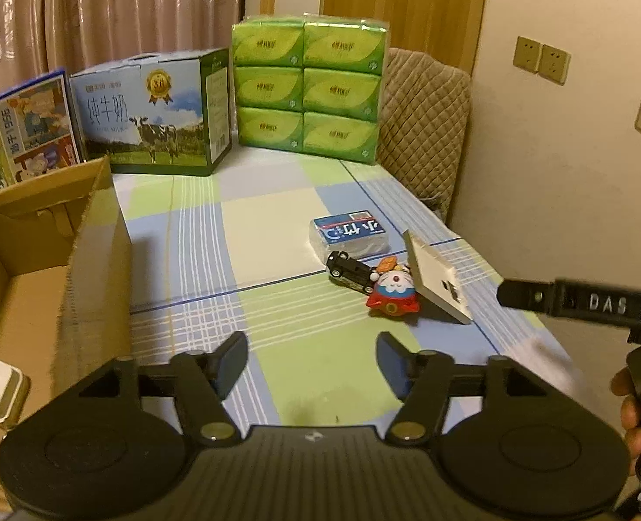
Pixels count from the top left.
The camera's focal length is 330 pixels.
Input: From where this photo was taken, how far away is the surface at (150, 124) (cm)? Roughly is fine.
Output: about 44 cm
Input: What depth would a depth sensor at the camera report for the surface at (546, 53) (cm)? Roughly is fine.
Output: about 54 cm
Input: How far back from the lens is the surface at (288, 84) (cm)? Roughly is fine.
Output: about 50 cm
Input: From the camera, how far is the surface at (526, 403) (cm)? Roughly is fine.
Output: about 6 cm
Input: What's the range from the camera to the surface at (311, 152) (cm)? Roughly is fine.
Output: about 58 cm
Input: I'm checking: the surface at (124, 173) further than 30 cm from the camera?
Output: yes
Input: How much distance separates the camera from the surface at (412, 74) (cm)? Roughly is fine.
Output: about 67 cm
